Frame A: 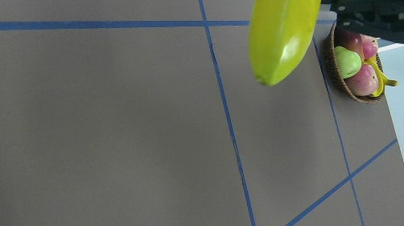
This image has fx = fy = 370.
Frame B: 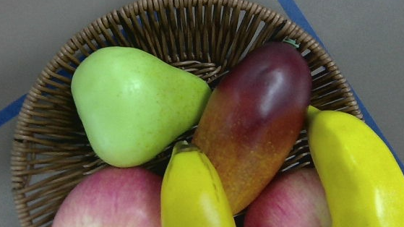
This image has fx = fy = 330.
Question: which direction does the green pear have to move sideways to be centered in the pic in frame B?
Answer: right

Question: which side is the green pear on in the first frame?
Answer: right

